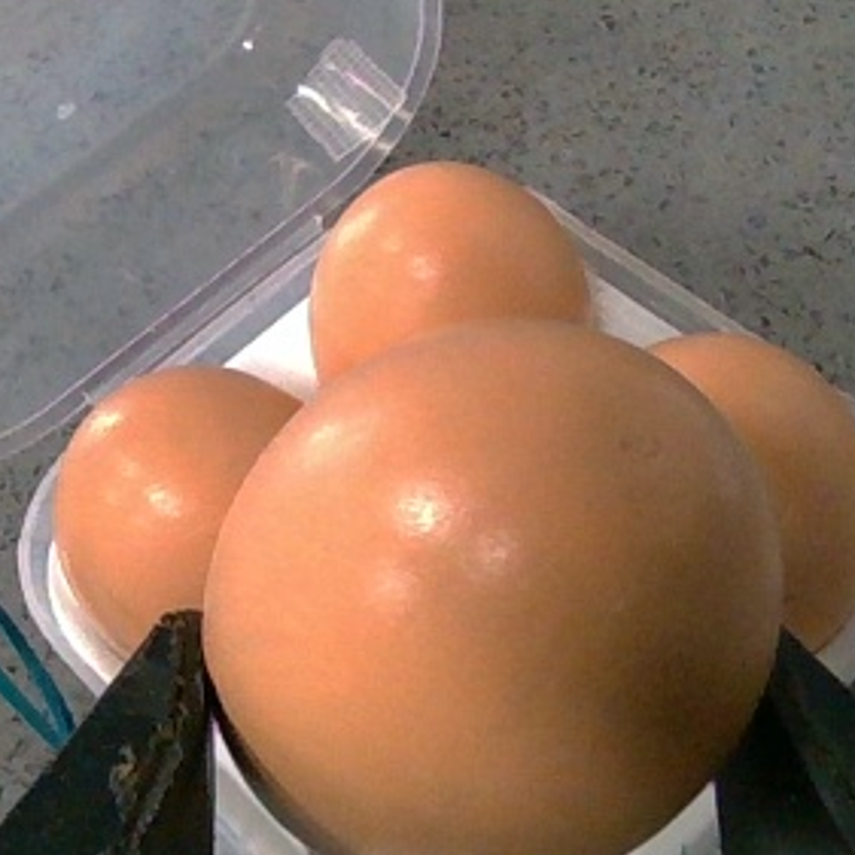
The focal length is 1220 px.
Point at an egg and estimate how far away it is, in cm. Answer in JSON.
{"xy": [494, 588], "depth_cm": 7.9}
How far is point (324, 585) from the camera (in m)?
0.083
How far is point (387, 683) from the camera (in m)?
0.080
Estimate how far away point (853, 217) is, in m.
0.227
